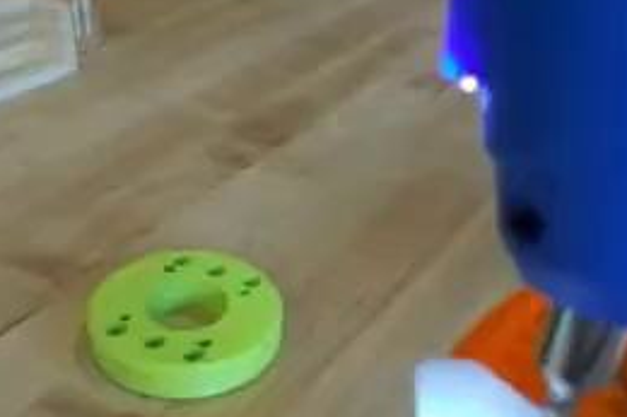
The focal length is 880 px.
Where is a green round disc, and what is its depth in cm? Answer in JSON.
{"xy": [186, 312], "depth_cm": 42.1}
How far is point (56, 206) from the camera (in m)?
0.497
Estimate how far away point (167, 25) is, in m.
0.718
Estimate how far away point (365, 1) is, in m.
0.802
